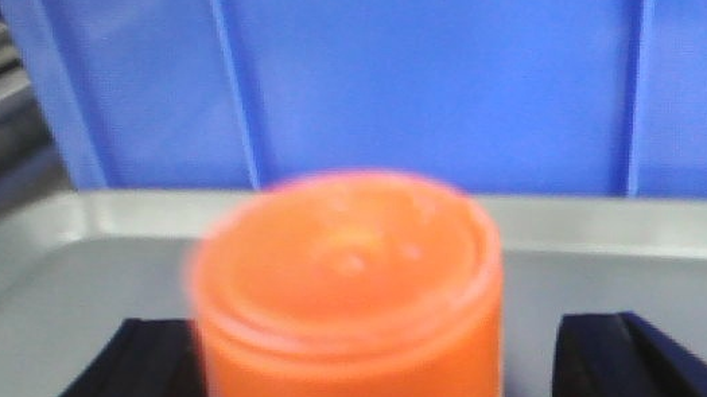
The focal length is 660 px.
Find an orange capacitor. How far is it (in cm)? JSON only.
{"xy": [352, 334], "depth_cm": 8.2}
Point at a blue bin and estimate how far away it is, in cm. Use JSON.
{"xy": [411, 12], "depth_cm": 21.9}
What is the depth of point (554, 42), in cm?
21.5
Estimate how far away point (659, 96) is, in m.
0.218
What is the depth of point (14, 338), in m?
0.215
